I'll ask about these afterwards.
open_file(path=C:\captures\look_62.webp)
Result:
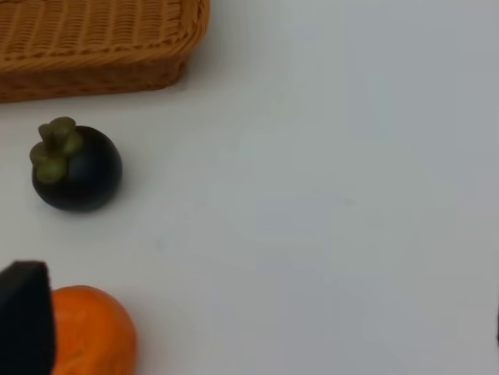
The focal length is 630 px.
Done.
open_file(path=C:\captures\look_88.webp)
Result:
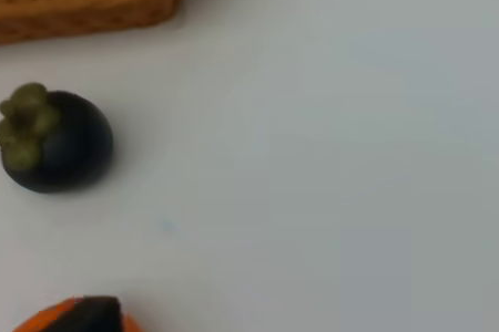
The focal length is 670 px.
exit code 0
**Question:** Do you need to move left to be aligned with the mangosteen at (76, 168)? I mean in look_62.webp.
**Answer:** yep

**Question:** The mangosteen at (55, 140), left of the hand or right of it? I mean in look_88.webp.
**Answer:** left

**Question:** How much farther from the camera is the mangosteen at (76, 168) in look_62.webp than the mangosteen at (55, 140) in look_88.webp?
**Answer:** 6.1 cm

